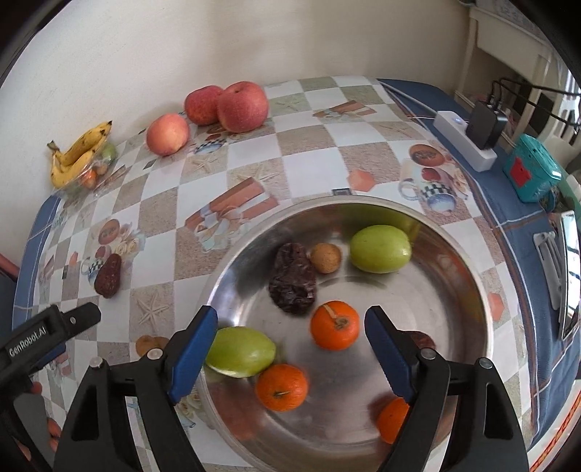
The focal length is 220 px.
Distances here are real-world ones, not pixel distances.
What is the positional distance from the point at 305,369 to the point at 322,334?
1.56 inches

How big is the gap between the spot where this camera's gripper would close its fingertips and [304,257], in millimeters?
53

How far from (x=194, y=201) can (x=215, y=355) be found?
0.17 metres

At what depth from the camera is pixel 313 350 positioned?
161 mm

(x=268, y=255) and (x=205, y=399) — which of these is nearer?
(x=205, y=399)

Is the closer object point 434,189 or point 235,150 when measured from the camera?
point 434,189

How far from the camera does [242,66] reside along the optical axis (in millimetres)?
314

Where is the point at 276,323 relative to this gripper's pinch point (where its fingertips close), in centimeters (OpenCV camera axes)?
(-1.2, 2.3, 4.4)

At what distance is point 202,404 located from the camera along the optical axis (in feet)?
0.40

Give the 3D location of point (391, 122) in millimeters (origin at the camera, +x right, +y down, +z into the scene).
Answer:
(152, -189, 266)

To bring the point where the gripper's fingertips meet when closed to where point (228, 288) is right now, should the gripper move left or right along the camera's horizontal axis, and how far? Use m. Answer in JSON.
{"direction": "left", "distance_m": 0.048}

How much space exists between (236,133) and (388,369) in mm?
328

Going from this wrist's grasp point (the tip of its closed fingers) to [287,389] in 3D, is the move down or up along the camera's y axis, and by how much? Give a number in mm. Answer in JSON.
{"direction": "down", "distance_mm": 55}

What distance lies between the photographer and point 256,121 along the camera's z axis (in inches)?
10.64

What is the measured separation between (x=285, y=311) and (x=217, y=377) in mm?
76

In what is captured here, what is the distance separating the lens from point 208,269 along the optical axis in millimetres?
202

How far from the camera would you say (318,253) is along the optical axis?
0.17 m

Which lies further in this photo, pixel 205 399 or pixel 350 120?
pixel 350 120

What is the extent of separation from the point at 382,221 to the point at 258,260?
11.0 cm

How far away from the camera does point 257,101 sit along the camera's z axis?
0.25m

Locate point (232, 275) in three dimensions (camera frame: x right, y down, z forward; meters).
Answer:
(-0.045, 0.020, 0.169)

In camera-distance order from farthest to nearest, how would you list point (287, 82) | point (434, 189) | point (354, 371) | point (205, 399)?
point (287, 82) → point (434, 189) → point (354, 371) → point (205, 399)

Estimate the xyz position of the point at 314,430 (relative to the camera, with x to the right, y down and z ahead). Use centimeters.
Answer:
(2.0, 14.1, 13.1)

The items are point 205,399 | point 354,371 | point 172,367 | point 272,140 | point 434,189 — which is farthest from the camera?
point 272,140

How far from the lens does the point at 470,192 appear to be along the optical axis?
0.646 ft

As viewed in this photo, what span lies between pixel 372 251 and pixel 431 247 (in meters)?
0.06

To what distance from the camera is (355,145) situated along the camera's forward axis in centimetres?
23.8
